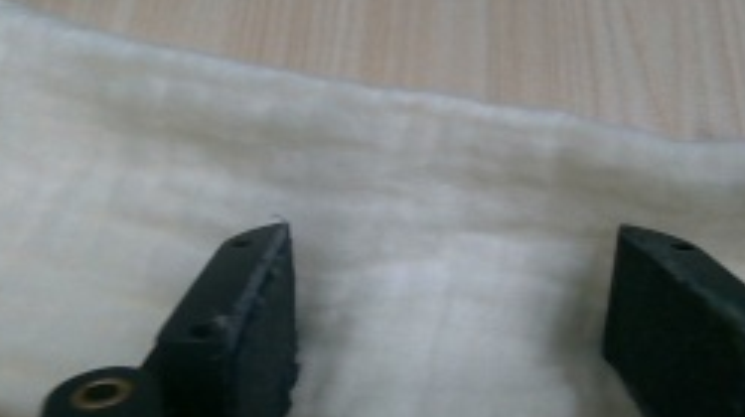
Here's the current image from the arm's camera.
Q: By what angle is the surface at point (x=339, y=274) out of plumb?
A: 89°
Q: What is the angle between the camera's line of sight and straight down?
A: 31°
